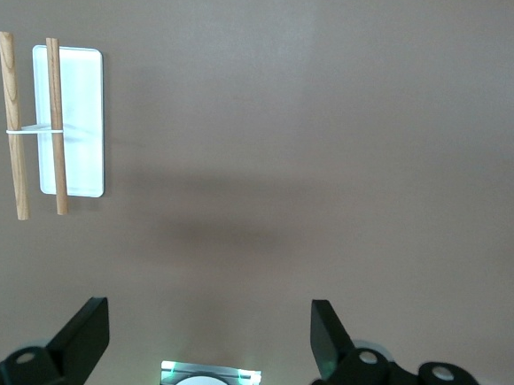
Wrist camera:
**How far forward is the rack seen at (58,128), measured from the fingertips along where the gripper points, in cm? Round it. Number only.**
31

**Does reaching the rack seen at (58,128) mean moving the hand left or right?**
left

**how far is the rack seen at (58,128) off the gripper line vertically in the hand cam
Use cm. Round it. Number only. Positive means down.**
-10

